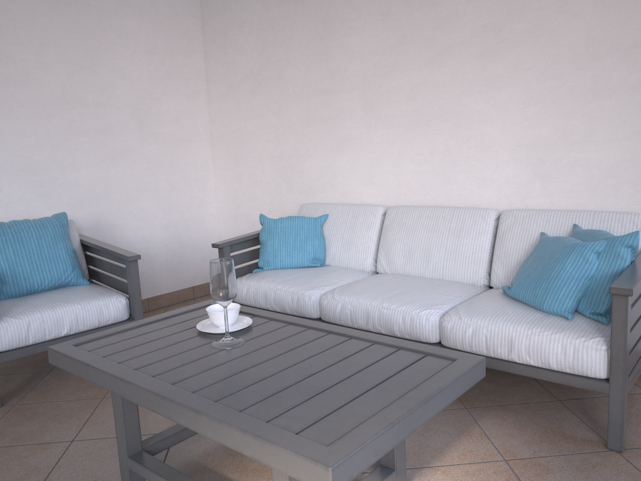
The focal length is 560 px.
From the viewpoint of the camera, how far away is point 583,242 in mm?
2188

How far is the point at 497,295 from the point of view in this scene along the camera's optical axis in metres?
2.48

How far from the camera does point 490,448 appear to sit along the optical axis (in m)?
2.01

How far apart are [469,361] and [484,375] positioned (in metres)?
0.07

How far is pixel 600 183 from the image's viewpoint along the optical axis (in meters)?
2.59

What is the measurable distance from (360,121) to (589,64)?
1.32 metres

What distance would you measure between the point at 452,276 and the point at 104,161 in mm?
2403

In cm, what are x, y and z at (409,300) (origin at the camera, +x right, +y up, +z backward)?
(40, -27, -251)

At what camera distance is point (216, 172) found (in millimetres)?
4391

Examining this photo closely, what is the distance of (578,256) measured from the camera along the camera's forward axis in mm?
2168

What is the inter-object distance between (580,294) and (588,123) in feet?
3.01

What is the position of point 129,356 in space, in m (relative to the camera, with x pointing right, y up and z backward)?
(-0.62, -0.37, -1.79)

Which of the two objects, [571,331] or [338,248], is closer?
[571,331]

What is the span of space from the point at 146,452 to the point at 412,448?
94 centimetres

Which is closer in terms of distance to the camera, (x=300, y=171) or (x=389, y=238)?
(x=389, y=238)

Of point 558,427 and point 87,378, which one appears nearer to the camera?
point 87,378

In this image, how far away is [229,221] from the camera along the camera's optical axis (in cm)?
438

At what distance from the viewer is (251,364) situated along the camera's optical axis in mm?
1658

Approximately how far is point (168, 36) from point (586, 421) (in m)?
3.57

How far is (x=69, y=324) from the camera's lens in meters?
2.74

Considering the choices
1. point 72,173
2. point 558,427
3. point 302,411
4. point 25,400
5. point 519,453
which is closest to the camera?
point 302,411

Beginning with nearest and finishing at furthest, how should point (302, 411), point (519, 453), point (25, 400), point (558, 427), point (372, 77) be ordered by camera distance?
point (302, 411) < point (519, 453) < point (558, 427) < point (25, 400) < point (372, 77)

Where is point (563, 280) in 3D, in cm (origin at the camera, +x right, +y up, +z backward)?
(94, -16, -216)
